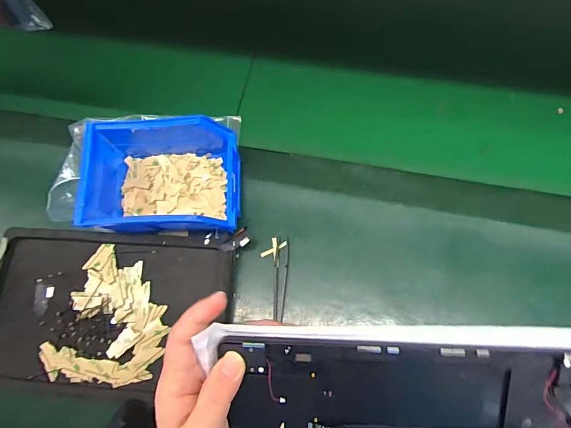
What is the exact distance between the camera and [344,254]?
390 millimetres

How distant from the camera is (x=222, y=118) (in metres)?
0.47

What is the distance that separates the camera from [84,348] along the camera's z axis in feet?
1.25

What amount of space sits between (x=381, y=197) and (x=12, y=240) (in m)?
0.41

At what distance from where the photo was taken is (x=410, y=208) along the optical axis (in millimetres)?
396

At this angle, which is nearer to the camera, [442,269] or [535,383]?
[535,383]

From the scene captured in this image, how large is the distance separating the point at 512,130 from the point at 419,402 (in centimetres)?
32.9

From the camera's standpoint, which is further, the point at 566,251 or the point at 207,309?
the point at 566,251

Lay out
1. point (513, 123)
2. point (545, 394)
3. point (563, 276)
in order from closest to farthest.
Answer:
point (545, 394)
point (563, 276)
point (513, 123)

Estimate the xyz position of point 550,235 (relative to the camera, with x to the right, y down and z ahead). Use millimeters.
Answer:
(264, 22, 379)

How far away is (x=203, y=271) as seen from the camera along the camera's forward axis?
1.266 ft

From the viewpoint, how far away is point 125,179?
44.3 centimetres

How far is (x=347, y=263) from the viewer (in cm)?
38.8

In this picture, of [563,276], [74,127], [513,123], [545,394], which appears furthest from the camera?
[74,127]

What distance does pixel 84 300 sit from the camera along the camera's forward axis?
400 millimetres

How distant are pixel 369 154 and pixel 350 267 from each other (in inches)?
5.39

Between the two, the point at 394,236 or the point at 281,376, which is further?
the point at 394,236

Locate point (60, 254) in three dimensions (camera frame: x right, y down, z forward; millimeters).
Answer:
(-243, 45, 420)

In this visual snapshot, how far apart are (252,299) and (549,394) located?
0.25 meters

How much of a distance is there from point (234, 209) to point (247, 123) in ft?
0.42

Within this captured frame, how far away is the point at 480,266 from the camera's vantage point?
372 mm

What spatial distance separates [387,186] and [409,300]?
4.71 inches

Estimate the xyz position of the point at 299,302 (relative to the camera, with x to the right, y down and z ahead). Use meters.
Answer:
(0.014, 0.089, 0.384)
